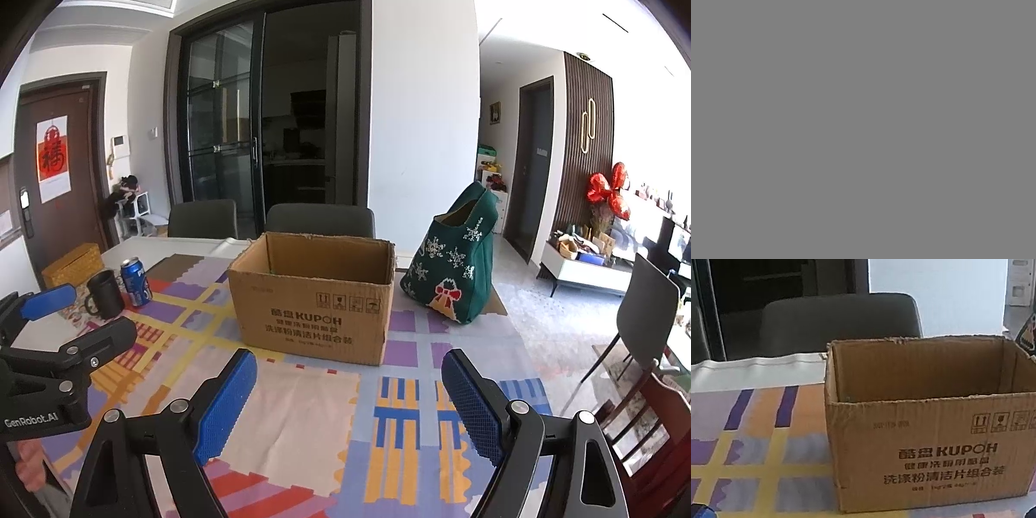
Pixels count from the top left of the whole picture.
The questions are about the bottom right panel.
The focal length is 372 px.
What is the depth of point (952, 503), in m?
0.41
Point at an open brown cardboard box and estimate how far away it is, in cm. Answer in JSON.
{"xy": [928, 426], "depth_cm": 35.0}
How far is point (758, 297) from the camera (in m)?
3.40
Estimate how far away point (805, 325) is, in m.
0.83
